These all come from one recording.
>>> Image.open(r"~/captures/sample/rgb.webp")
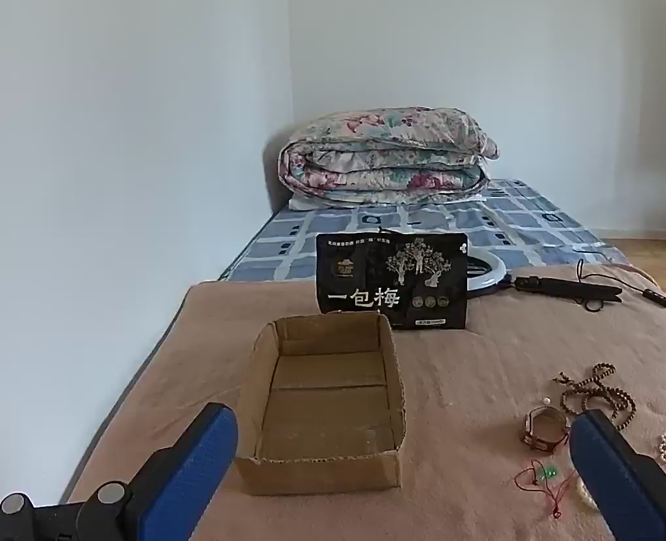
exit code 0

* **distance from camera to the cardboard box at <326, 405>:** 47.7cm
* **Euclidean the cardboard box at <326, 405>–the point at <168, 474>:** 41.6cm
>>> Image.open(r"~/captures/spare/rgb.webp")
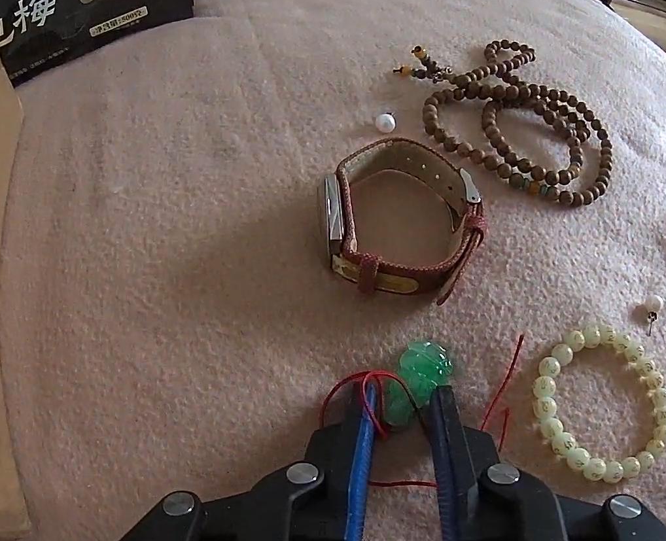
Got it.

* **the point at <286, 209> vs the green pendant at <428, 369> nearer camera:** the green pendant at <428, 369>
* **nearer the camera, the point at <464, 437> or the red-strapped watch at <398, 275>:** the point at <464, 437>
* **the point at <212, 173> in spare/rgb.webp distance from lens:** 16.2cm
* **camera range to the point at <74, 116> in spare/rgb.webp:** 19.1cm
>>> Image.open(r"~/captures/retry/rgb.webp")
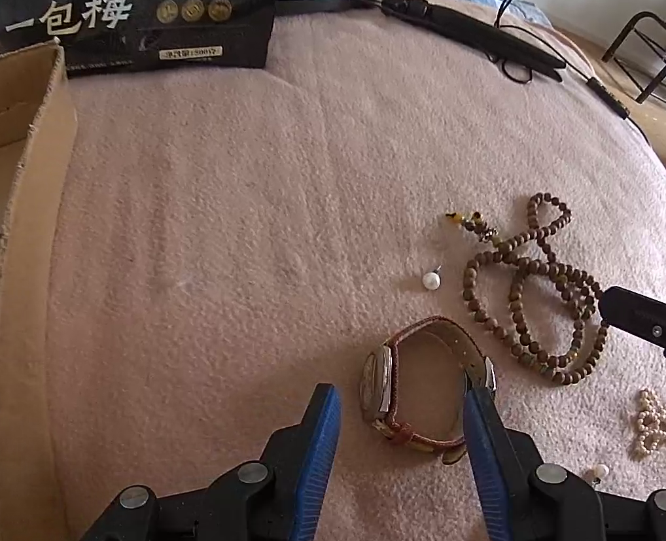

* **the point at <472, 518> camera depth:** 14.6cm
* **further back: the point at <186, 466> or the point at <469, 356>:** the point at <469, 356>
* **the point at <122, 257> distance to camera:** 17.9cm
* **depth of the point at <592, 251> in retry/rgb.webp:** 24.0cm
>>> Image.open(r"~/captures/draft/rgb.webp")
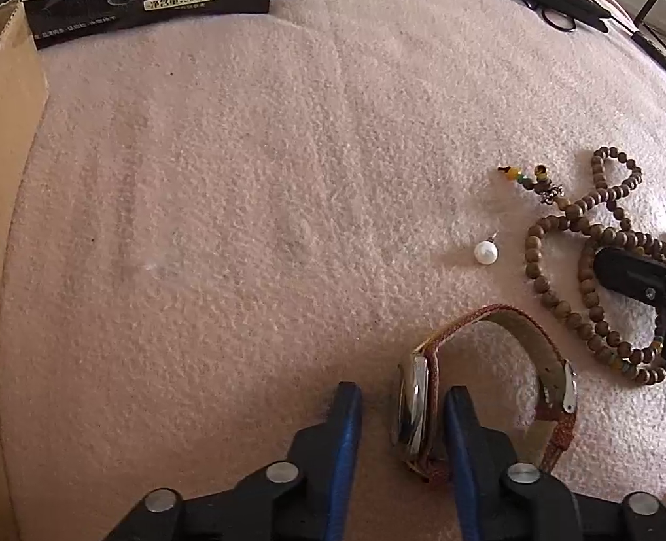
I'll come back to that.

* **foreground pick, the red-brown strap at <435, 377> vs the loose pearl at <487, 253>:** the red-brown strap
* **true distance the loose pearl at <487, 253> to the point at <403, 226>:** 3.3cm
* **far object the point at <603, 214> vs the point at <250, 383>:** the point at <603, 214>
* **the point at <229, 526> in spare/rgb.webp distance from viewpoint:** 6.9cm
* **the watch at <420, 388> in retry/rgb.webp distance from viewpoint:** 17.2cm
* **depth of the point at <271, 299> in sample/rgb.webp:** 76.1cm
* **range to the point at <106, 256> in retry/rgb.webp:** 17.8cm
